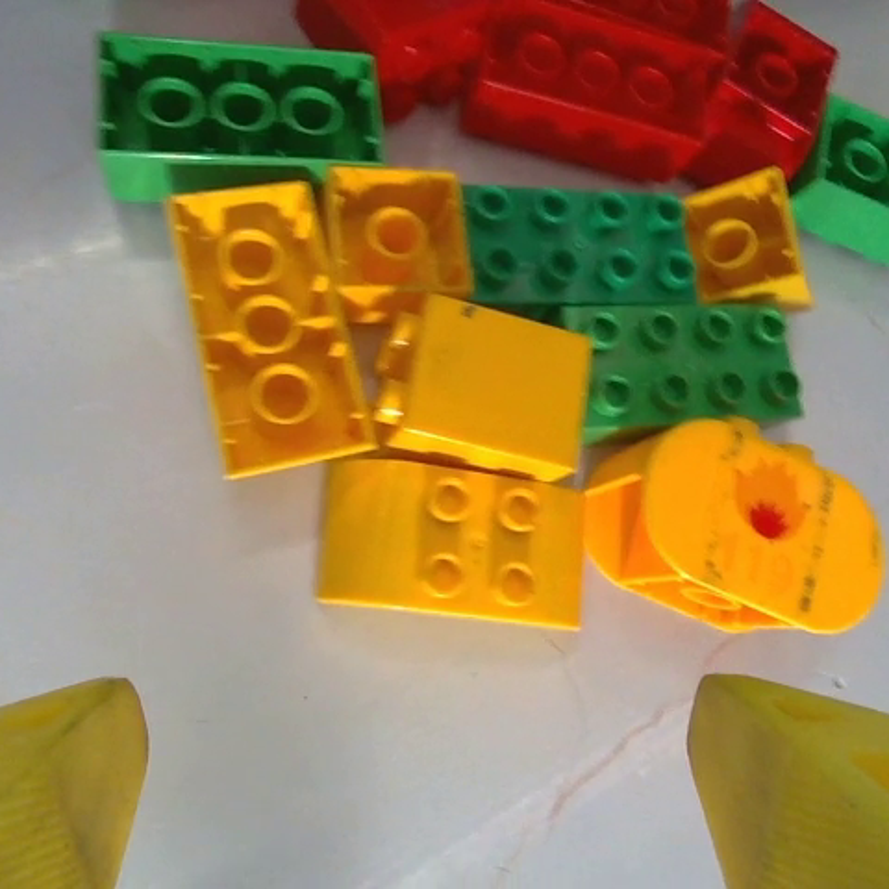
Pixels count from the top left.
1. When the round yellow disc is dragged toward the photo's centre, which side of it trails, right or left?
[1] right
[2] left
[1]
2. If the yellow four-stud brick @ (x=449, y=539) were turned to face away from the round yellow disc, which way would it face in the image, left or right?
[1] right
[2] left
[2]
